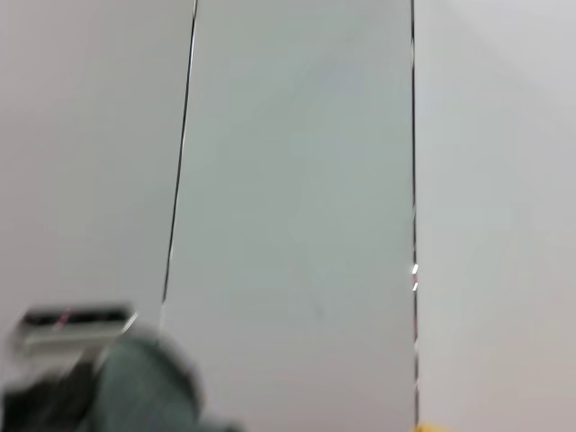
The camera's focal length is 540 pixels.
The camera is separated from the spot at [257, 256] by 79.8 centimeters.
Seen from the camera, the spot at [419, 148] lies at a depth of 89.0 centimeters.
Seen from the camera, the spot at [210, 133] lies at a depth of 81.2 centimeters.
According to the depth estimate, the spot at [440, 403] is 80.0 centimeters from the camera.
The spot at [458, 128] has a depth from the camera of 79.9 centimeters.
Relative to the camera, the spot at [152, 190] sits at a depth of 77.6 centimeters.
